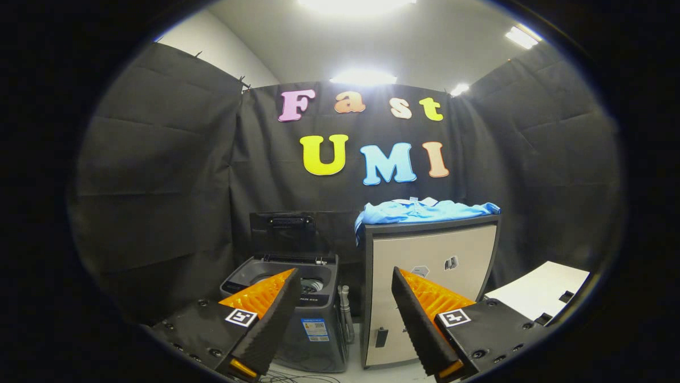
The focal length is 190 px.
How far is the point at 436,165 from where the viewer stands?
114.4 centimetres

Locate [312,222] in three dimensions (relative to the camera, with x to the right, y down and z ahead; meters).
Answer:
(-0.107, 0.135, 0.704)

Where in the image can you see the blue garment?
(423,210)

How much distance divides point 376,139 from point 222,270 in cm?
134.6

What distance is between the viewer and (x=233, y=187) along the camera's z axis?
3.312 feet

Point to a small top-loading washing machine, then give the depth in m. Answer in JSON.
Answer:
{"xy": [309, 322], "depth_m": 0.420}

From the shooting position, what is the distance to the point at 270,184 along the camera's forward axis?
3.622 ft

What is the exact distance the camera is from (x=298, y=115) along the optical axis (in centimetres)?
121.6

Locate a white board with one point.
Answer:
[543, 294]

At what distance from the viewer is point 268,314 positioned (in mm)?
72

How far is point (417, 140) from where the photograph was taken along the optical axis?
3.895ft

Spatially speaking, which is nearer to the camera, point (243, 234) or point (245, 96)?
point (243, 234)

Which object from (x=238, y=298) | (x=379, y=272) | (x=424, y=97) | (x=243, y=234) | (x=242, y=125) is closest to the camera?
(x=238, y=298)

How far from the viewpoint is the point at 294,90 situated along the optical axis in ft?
4.098

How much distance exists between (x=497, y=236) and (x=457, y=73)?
288.7 cm

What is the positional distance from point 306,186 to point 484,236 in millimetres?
994

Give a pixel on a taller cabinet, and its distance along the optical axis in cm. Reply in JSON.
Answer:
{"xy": [416, 254], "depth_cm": 38.8}

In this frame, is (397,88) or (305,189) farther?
(397,88)

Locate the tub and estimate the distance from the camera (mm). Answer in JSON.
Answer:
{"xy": [306, 279], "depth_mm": 625}

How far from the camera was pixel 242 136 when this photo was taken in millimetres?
1099

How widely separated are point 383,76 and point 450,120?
5.656 ft

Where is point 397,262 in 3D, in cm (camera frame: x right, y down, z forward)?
(13.1, 18.9, 38.8)
